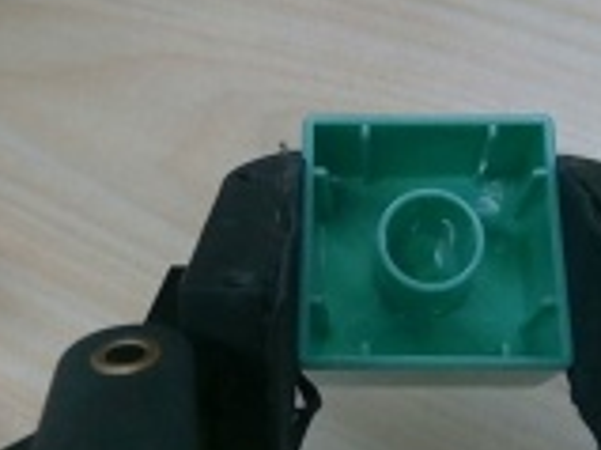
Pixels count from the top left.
In terms of depth, which comes first from the camera: the green brick near <432, 247> or point <334, 81>? Answer in a sentence.
Answer:
The nearer to the camera, of the green brick near <432, 247> and point <334, 81>, is the green brick near <432, 247>.
Give me the range from the camera to point <549, 88>. Answer in a sentence.
Answer:
From the viewpoint of this photo, point <549, 88> is 171 mm away.
Depth comparison between point <553, 221> and point <175, 160>: which is farther? Answer in a sentence.
Answer:
Checking point <553, 221> against point <175, 160>, the farther from the camera turns out to be point <175, 160>.
At what distance from the camera does point <432, 406> appear? Tell me briefly.
Answer:
Point <432, 406> sits 151 mm from the camera.
